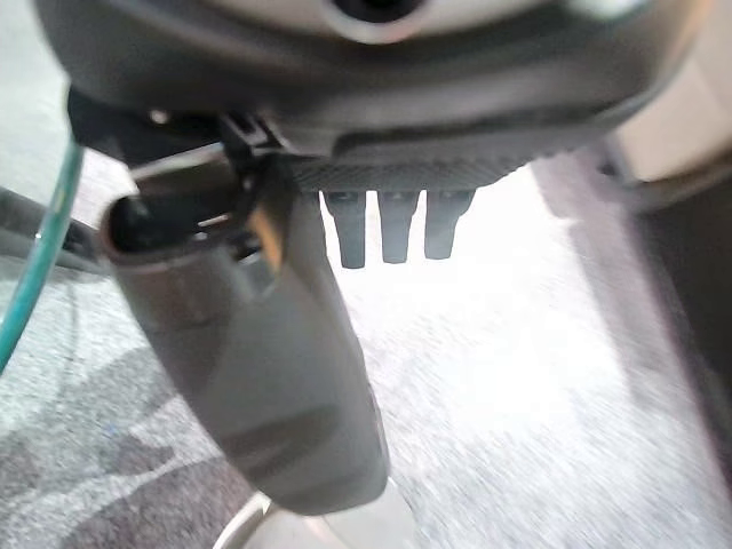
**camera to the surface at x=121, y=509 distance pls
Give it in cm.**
41.3 cm

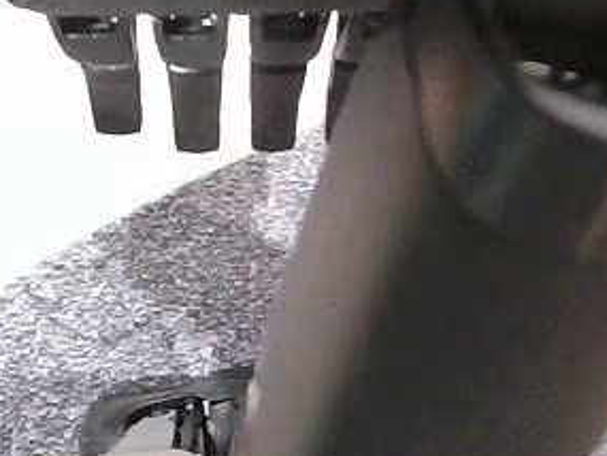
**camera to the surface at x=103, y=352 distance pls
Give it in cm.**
46.3 cm

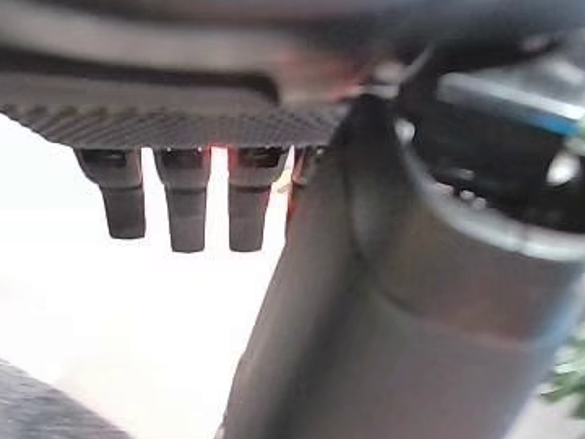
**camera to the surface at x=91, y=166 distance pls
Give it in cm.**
13.5 cm

